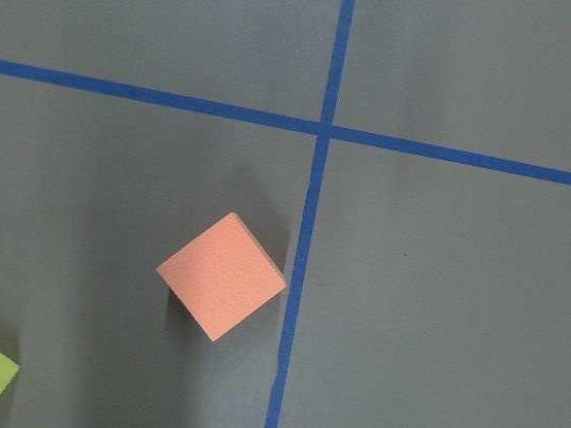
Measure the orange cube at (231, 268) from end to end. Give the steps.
Actual span ≈ 6.2 cm
Edges: (185, 304), (261, 247)
Apparent span = √((261 − 185)² + (304 − 247)²) = 95 px
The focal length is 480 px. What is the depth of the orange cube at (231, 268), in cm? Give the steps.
Distance from the camera = focal length × actual span ÷ apparent span = 480 × 6.2 ÷ 95 = 31.3 cm
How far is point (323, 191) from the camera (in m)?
0.370
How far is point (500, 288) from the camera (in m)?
0.387
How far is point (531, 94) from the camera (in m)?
0.379
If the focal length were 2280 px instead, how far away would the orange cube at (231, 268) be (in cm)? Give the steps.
Distance from the camera = focal length × actual span ÷ apparent span = 2280 × 6.2 ÷ 95 = 148.8 cm
